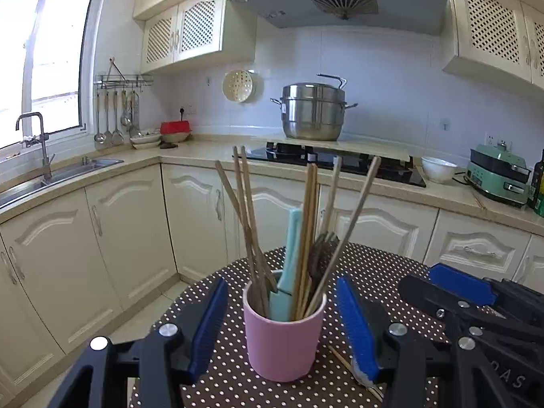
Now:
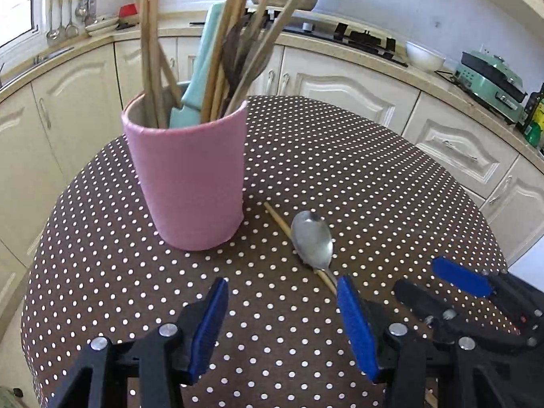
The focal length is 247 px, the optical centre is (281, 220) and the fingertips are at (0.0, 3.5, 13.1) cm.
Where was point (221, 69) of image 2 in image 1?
[305, 269]
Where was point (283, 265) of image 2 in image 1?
[345, 387]
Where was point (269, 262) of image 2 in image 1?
[336, 386]
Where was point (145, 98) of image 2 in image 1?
[252, 285]
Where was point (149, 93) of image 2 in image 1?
[255, 282]
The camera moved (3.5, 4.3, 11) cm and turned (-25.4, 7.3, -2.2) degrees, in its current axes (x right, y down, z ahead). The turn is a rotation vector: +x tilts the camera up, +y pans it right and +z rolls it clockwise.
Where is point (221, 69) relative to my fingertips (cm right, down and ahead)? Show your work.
Match in image 1: (305, 269)
Lens distortion: too large to triangulate
Estimated depth ≈ 12.6 cm
Right of the camera ≈ -3.6 cm
Down from the camera ≈ -9.1 cm
From the fingertips = (right, down, depth) - fingertips = (-3.6, -9.1, 12.6) - (0.0, 3.5, 13.1) = (-3.6, -12.6, -0.5) cm
Between the fingers? no
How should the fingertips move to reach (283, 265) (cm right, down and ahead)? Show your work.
Match in image 1: (345, 387)
Lens distortion: too large to triangulate
Estimated depth ≈ 20.5 cm
Right of the camera = (x - centre x) * depth / focal length = (283 - 281) * 20.5 / 247 = 0.2 cm
Down from the camera = (y - centre y) * depth / focal length = (265 - 220) * 20.5 / 247 = 3.7 cm
From the fingertips = (right, down, depth) - fingertips = (0.2, 3.7, 20.5) - (0.0, 3.5, 13.1) = (0.2, 0.2, 7.4) cm
Between the fingers? no
